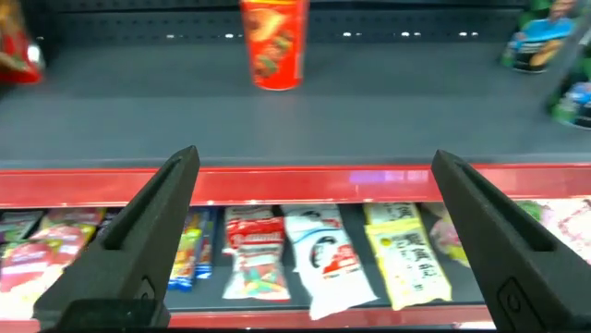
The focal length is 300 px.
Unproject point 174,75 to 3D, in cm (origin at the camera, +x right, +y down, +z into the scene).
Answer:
(-16.8, -13.2, 41.7)

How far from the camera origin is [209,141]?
0.311 metres

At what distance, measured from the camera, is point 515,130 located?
0.332 metres

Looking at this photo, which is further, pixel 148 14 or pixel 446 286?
pixel 446 286

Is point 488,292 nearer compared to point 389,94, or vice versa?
point 488,292

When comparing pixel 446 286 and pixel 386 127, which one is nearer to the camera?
pixel 386 127

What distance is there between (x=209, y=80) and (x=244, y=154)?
0.540 ft

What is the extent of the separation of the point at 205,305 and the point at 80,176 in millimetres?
365

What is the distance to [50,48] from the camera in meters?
0.471

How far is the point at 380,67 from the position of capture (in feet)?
1.430

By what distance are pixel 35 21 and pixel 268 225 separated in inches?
19.91

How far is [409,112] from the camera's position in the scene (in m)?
0.354

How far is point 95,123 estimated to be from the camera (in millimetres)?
336

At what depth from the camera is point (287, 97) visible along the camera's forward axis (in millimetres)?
375

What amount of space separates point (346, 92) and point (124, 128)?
0.261m

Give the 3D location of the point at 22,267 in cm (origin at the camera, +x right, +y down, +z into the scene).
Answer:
(-54.7, 19.1, 60.9)

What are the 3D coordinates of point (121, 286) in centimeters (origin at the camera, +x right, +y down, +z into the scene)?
(-3.9, 2.6, 6.8)

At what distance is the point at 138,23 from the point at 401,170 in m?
0.446

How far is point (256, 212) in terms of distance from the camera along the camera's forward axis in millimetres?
676

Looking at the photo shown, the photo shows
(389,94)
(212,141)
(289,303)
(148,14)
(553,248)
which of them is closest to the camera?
(553,248)

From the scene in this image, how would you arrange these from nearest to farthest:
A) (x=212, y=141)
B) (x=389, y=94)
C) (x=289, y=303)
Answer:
1. (x=212, y=141)
2. (x=389, y=94)
3. (x=289, y=303)

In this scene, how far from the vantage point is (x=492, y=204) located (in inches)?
3.91

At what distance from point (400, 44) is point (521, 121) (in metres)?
0.225
